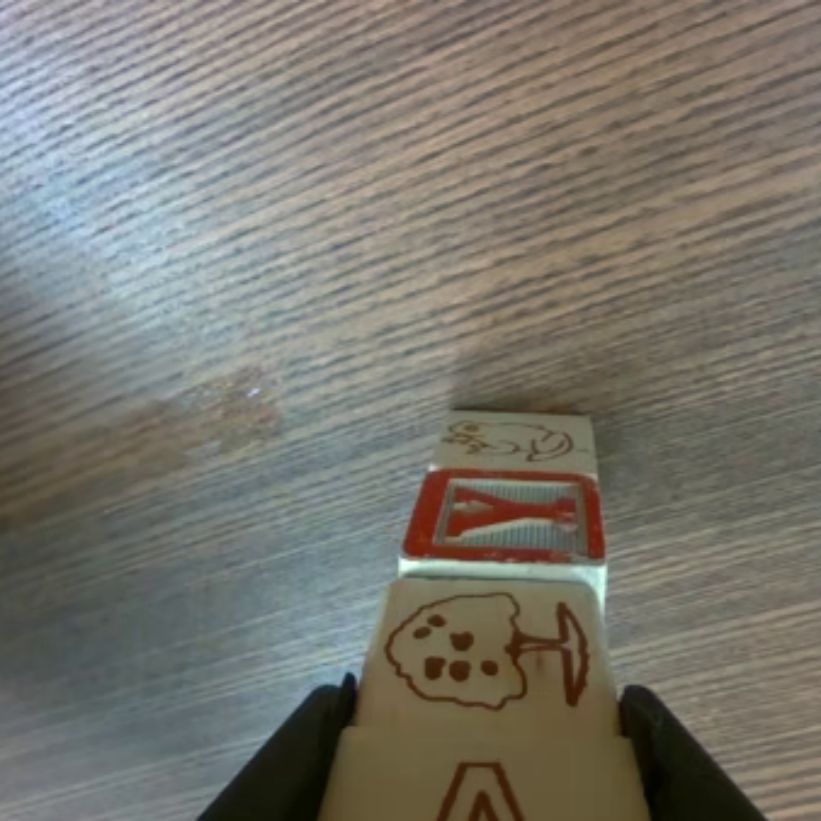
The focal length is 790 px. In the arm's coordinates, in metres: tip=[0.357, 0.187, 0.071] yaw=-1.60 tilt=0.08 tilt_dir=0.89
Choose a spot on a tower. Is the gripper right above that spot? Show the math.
Tower: pixel (506, 516)
Going straight down, the gripper lands at: (512, 458)
Gap right in the image ~ 0.001 m
Gap up in the image ~ 0.011 m (measured in the arm's xy plane; from this camera angle, the point appears below the landing spot)
Image right, in the arm's axes = (cos(yaw), sin(yaw)) = (cos(-1.60), sin(-1.60)) = (-0.029, -1.000)
Image up, in the arm's axes = (-sin(yaw), cos(yaw)) = (1.000, -0.029)
Move = gap right * image right + gap up * image up = 0.001 * (-0.029, -1.000) + 0.011 * (1.000, -0.029) = (0.011, -0.001) m
New position = tip + move = (0.357, 0.187) + (0.011, -0.001) = (0.368, 0.186) m
Distance to move = sqrt(0.011**2 + (-0.001)**2) = 0.011 m
Lined up (within 0.02 m)? 0.011 < 0.02, so yes
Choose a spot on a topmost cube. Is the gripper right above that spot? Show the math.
Topmost cube: pixel (482, 814)
Going straight down, the gripper lands at: (512, 458)
Gap right in the image ~ 0.002 m
Gap up in the image ~ 0.010 m (measured in the arm's xy plane; from this camera angle, the point appears below the landing spot)
Image right, in the arm's axes = (cos(yaw), sin(yaw)) = (cos(-1.60), sin(-1.60)) = (-0.029, -1.000)
Image up, in the arm's axes = (-sin(yaw), cos(yaw)) = (1.000, -0.029)
Move = gap right * image right + gap up * image up = 0.002 * (-0.029, -1.000) + 0.010 * (1.000, -0.029) = (0.010, -0.002) m
New position = tip + move = (0.357, 0.187) + (0.010, -0.002) = (0.367, 0.185) m
Distance to move = sqrt(0.010**2 + (-0.002)**2) = 0.010 m
Lined up (within 0.02 m)? 0.010 < 0.02, so yes
